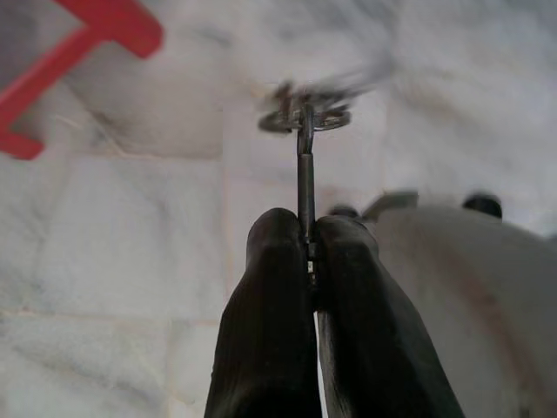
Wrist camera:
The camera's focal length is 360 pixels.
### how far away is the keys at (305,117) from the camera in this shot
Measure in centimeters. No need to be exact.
12

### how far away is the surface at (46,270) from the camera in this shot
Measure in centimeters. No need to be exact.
63

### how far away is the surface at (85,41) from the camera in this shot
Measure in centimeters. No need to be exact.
47

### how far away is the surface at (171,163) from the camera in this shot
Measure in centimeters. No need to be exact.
61

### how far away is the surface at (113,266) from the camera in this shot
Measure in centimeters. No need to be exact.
63

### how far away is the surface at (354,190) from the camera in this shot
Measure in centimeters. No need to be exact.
61

